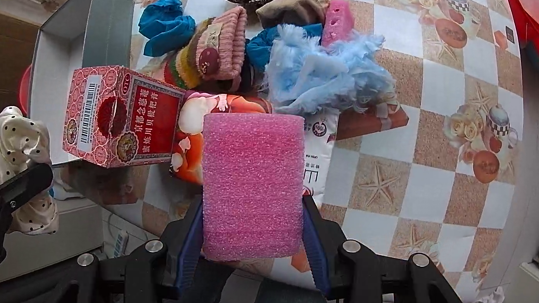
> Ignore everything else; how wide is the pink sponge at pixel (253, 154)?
4.5 cm wide.
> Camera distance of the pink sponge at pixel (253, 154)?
I'd estimate 10.4 cm.
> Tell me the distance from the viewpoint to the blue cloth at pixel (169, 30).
Its depth is about 25.0 cm.
